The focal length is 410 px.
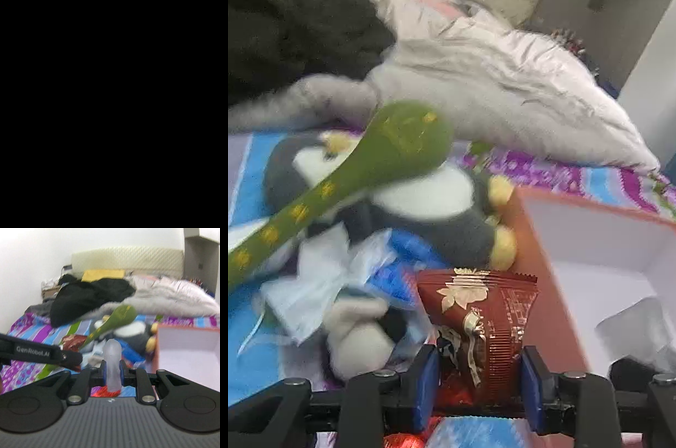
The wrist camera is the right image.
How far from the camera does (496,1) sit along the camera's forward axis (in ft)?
5.92

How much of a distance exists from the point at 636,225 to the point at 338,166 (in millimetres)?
435

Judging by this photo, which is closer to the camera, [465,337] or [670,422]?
[670,422]

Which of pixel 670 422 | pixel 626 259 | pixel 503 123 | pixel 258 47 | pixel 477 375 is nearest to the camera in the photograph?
pixel 670 422

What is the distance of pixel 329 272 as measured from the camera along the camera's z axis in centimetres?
42.2

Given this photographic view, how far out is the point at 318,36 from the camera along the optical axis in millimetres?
638

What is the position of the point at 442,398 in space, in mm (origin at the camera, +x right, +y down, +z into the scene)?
(-4, 60, 134)

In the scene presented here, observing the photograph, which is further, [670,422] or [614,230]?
[614,230]

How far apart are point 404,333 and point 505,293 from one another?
0.792 feet

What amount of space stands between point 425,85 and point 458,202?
32.4 centimetres

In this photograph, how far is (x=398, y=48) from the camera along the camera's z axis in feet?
2.96

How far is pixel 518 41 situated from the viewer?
4.011ft

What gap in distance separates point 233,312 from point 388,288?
6.73 inches

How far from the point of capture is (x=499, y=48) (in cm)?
111.3

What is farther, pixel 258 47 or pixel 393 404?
pixel 258 47

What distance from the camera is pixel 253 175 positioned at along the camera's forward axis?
0.52m

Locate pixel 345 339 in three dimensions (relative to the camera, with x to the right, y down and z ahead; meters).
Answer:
(-0.094, 0.099, 0.339)

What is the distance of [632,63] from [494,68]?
1.19 meters

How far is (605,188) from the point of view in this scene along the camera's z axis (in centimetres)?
83.9

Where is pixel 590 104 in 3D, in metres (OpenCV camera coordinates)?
(0.397, -0.356, 1.123)

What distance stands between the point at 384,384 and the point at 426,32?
3.651 ft

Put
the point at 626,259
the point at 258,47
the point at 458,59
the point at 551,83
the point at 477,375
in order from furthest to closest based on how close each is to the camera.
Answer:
1. the point at 551,83
2. the point at 458,59
3. the point at 626,259
4. the point at 258,47
5. the point at 477,375

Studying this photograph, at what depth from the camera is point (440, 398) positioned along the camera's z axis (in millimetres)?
134
